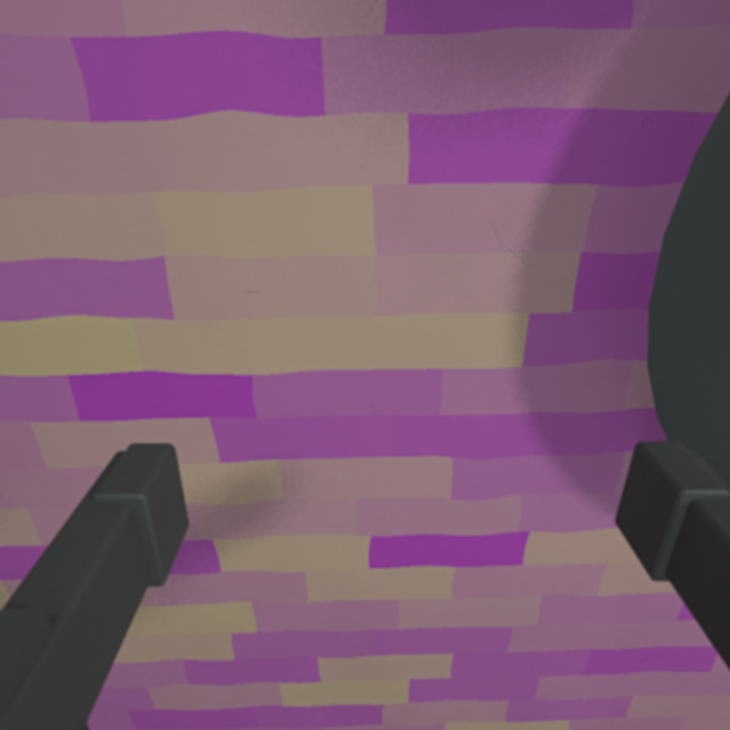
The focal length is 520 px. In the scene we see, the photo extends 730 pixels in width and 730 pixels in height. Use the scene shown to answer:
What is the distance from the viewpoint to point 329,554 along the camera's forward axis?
213 mm

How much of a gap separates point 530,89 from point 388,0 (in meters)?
0.04

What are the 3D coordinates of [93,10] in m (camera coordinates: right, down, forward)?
(-0.067, -0.087, 0.129)

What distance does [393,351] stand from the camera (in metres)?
0.17

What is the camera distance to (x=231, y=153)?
0.14 meters

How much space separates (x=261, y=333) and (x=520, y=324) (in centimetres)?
8.4

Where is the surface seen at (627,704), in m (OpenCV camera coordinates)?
(0.135, 0.175, 0.264)

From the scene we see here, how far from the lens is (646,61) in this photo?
0.441ft

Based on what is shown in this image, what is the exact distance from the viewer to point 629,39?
0.433ft

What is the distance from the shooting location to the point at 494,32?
0.13 meters

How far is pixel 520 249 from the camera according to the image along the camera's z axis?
0.16 metres

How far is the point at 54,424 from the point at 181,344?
5.8 centimetres

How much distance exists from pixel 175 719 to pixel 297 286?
0.799 feet

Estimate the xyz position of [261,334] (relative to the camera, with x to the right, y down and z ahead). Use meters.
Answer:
(-0.034, -0.010, 0.169)

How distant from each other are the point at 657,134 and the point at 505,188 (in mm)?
43

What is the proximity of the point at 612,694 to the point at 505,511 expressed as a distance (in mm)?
141

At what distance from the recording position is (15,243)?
15.5 cm

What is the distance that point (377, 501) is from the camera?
0.20 meters
